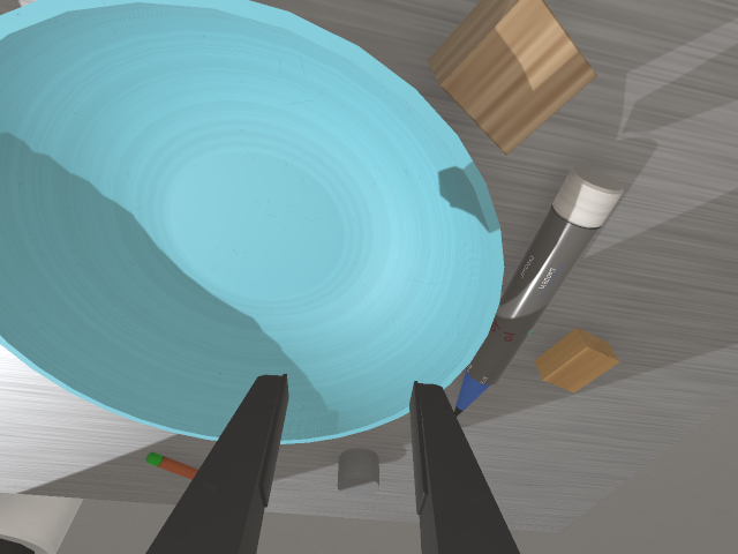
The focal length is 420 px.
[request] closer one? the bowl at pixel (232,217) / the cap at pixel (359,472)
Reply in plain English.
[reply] Of the cap at pixel (359,472) and the bowl at pixel (232,217), the one nearer the lens is the bowl.
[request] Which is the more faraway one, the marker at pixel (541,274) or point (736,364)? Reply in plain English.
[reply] Ranking the marker at pixel (541,274) and point (736,364) by depth, the farther comes out as point (736,364).
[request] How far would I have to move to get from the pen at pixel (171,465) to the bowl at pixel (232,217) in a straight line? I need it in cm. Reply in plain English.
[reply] distance from the pen at pixel (171,465) to the bowl at pixel (232,217) is roughly 20.7 cm
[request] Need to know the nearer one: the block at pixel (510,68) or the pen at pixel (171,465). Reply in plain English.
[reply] In the comparison between the block at pixel (510,68) and the pen at pixel (171,465), the closer to the camera is the block.
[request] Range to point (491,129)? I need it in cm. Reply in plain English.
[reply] The depth at point (491,129) is 11.2 cm.
